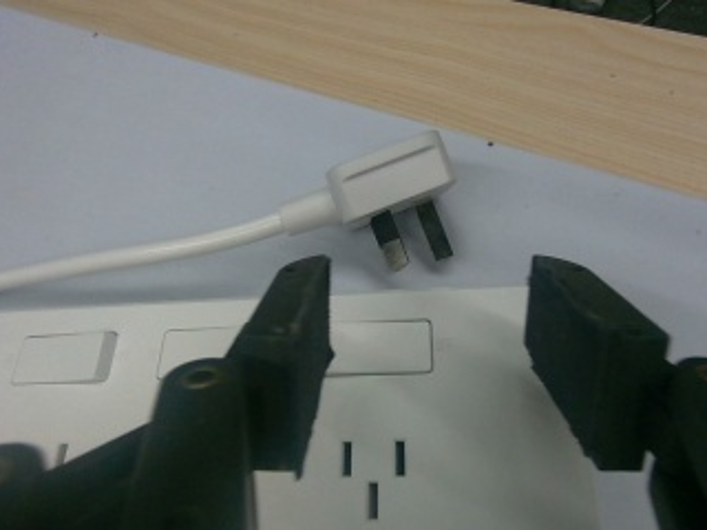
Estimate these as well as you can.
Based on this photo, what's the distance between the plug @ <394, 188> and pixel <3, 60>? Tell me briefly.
My estimate is 0.231 m.
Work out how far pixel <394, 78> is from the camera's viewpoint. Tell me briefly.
Maybe 0.224 m.
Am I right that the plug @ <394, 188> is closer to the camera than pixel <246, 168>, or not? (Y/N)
Y
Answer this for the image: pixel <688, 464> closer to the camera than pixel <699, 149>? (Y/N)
Y
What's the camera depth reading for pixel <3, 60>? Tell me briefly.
It's 0.248 m away.
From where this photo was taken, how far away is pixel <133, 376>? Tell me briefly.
About 0.133 m.
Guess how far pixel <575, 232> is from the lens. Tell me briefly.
It's roughly 0.151 m from the lens.
